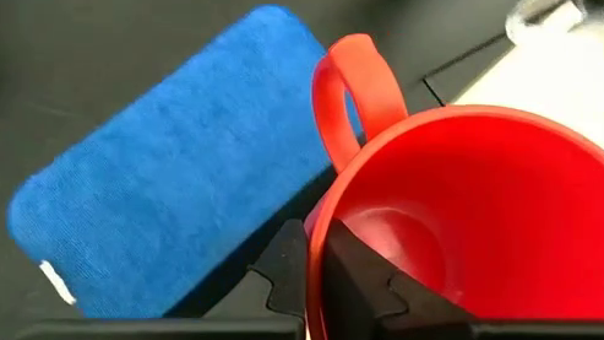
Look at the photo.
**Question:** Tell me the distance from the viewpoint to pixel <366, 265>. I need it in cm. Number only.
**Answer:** 7.7

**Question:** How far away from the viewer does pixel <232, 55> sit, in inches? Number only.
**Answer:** 13.1

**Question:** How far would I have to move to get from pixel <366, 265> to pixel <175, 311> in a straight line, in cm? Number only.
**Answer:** 26.7

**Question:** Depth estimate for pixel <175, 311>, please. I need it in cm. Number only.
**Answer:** 30.2

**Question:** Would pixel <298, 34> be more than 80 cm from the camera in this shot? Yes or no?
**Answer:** no

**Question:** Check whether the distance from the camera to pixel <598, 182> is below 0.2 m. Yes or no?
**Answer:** yes

